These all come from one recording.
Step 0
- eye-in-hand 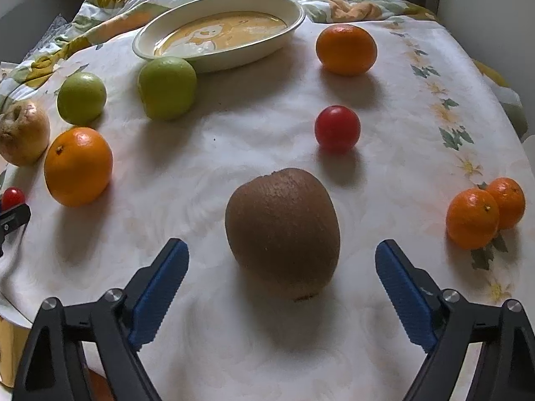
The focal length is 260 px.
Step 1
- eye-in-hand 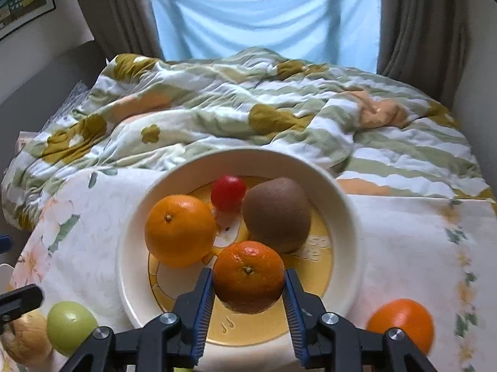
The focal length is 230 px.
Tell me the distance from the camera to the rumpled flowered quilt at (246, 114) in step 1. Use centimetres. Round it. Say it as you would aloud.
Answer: fifty-seven centimetres
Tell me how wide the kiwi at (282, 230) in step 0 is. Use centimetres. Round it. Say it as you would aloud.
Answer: five centimetres
